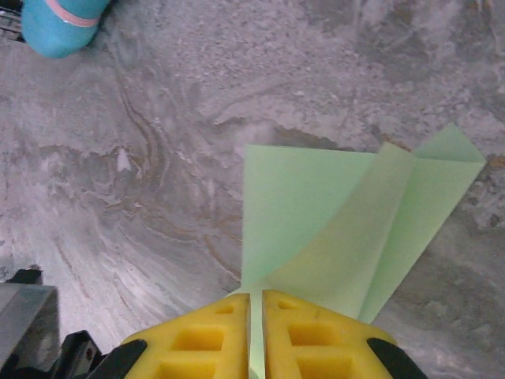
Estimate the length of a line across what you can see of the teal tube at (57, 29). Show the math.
Actual size: about 5.6 cm
Edge pixels: (21, 29), (97, 29)
Size in the image = 97 - 21 = 76 px
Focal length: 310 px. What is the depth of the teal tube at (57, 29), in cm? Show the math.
Depth = focal length * actual size / size in the image = 310 * 5.6 / 76 = 22.8 cm
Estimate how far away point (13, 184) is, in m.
0.545
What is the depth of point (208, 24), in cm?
15.3
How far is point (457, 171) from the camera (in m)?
0.085
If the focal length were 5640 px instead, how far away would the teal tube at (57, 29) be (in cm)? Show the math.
Depth = focal length * actual size / size in the image = 5640 * 5.6 / 76 = 415.6 cm
